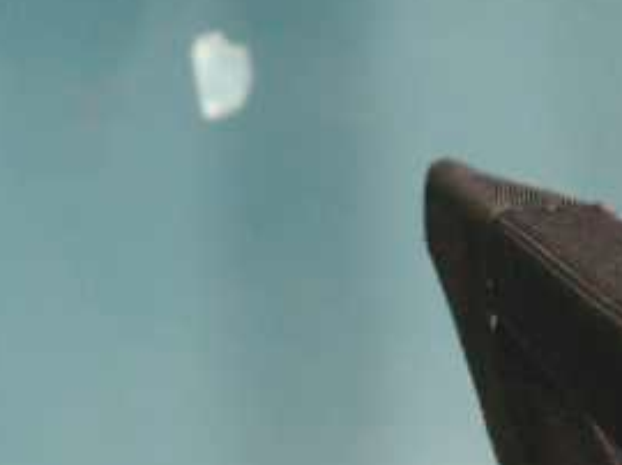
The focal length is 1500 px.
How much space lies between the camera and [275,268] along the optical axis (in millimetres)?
353

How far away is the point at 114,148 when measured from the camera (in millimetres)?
351

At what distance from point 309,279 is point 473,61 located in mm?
65

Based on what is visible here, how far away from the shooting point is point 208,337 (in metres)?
0.35

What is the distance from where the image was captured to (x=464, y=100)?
0.35 meters

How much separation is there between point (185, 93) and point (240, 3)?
0.03 metres

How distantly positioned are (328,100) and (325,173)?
0.02 meters

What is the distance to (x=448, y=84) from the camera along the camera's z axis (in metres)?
0.35

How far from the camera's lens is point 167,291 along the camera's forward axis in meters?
0.35

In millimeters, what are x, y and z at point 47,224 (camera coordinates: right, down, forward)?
(-62, -2, 350)

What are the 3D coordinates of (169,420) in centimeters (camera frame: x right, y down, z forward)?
(-3.3, 4.4, 35.2)

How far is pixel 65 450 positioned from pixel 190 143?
0.08m

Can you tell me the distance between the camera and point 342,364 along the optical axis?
1.160 ft

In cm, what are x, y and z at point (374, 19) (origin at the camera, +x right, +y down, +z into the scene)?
(1.5, -5.1, 35.3)

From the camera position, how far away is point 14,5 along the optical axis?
349 millimetres

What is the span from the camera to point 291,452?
35.3cm

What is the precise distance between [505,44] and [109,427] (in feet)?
0.42

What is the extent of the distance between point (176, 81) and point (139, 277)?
4.7 cm
